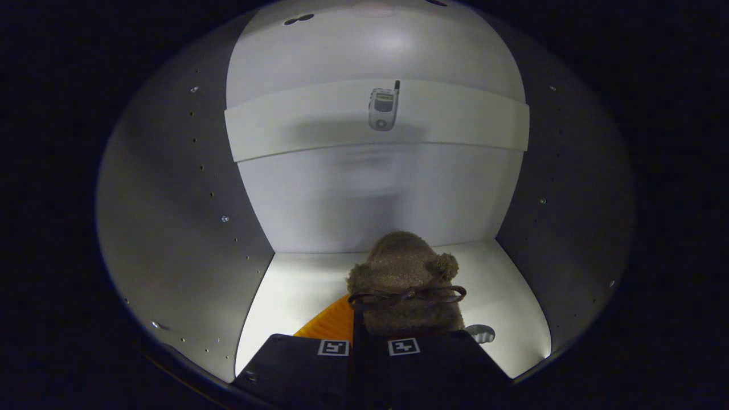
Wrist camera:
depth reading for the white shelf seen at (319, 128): 14.5 cm.
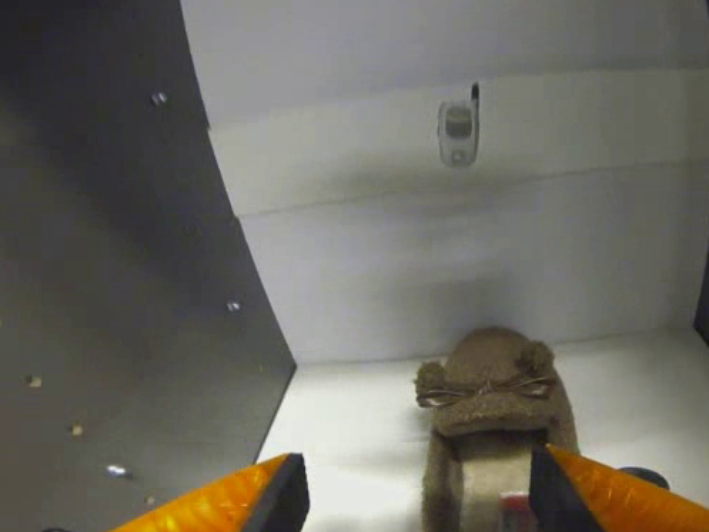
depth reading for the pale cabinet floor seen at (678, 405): 24.7 cm.
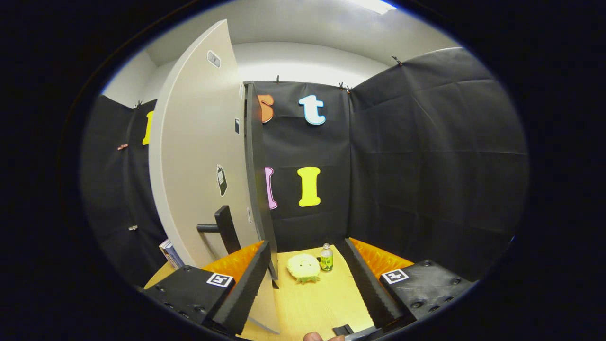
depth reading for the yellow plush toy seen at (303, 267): 61.1 cm.
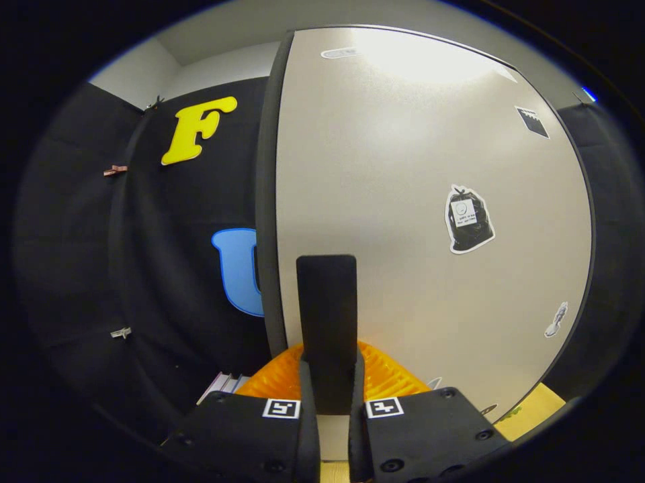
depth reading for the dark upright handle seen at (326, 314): 10.5 cm.
